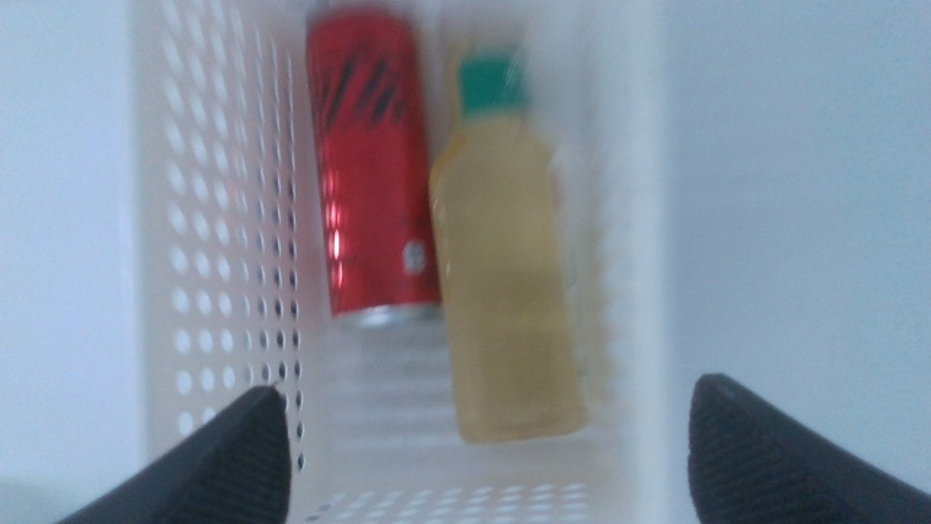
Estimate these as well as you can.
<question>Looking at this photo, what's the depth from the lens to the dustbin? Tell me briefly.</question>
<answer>11.0 inches from the camera.</answer>
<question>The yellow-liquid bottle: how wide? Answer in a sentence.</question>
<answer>That'd be about 2.1 inches.</answer>
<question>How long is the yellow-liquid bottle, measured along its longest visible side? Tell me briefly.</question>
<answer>6.5 inches end to end.</answer>
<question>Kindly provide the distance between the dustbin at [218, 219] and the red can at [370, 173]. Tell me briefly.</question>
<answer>Roughly 2.6 inches in a straight line.</answer>
